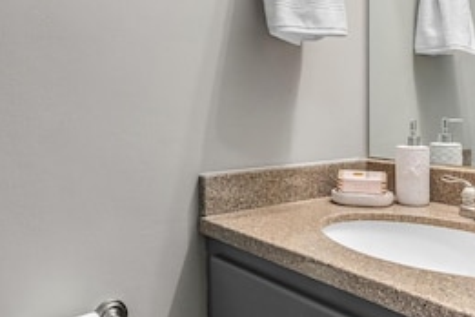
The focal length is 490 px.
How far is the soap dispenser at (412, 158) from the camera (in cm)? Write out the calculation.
Edge pixels: (413, 120), (412, 206)
True size ~ 21.8 cm
Apparent size = sqrt((413 - 412)**2 + (206 - 120)**2) = 86 px
Distance from the camera = focal length * true size / apparent size = 490 * 21.8 / 86 = 124.2 cm
